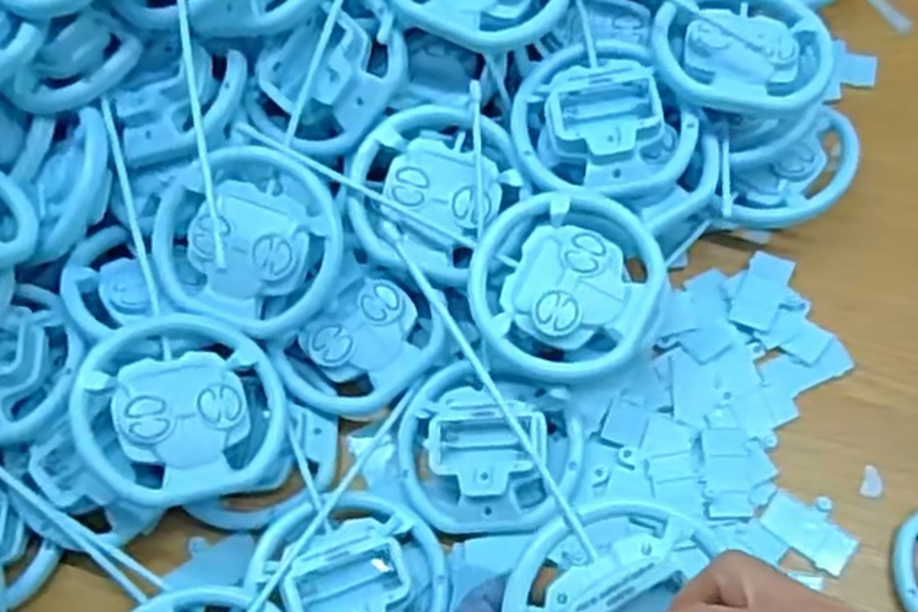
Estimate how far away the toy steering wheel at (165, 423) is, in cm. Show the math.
Edge pixels: (67, 411), (286, 411)
Real span ≈ 11.4 cm
Span in the image = 286 − 67 = 219 px
Focal length ≈ 960 px
Distance = focal length × real span / span in the image = 960 × 11.4 / 219 = 50.0 cm
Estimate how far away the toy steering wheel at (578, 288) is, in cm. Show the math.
Edge pixels: (466, 285), (667, 285)
Real span ≈ 10.8 cm
Span in the image = 667 − 466 = 201 px
Distance = focal length × real span / span in the image = 960 × 10.8 / 201 = 51.6 cm
